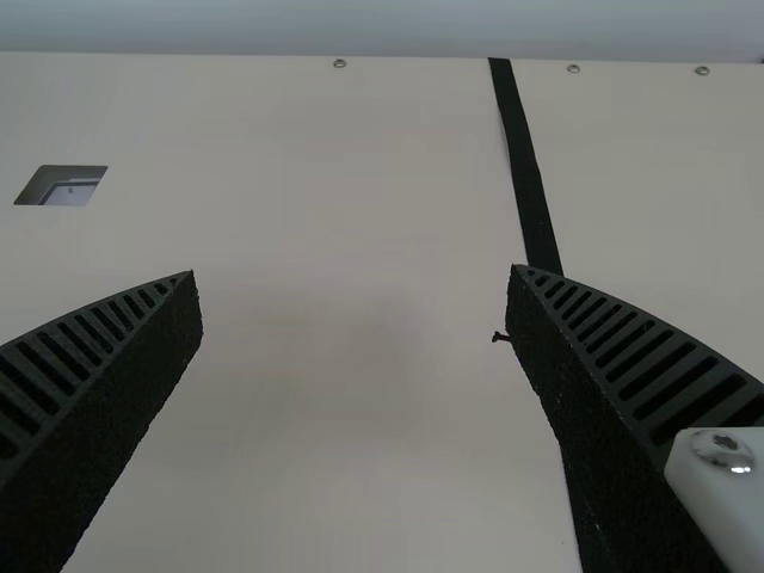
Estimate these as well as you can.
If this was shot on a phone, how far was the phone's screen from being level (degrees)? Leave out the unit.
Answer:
37
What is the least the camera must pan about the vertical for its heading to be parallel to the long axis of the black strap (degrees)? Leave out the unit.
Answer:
3
